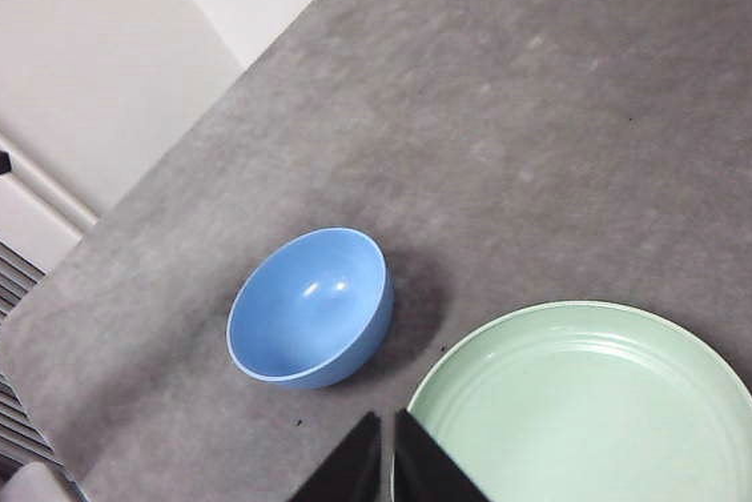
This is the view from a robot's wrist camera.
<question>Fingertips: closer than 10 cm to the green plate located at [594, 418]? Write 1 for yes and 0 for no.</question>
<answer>0</answer>
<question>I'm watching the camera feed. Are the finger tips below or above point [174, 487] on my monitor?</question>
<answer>above</answer>
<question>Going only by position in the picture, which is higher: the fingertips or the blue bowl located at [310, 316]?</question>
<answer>the blue bowl located at [310, 316]</answer>
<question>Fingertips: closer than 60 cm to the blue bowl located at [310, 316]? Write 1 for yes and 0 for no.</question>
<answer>1</answer>
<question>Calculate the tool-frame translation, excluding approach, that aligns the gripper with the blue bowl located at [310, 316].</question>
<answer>left 6.2 cm, down 13.1 cm</answer>
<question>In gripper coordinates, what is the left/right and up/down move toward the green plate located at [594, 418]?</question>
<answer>right 12.2 cm, down 12.7 cm</answer>
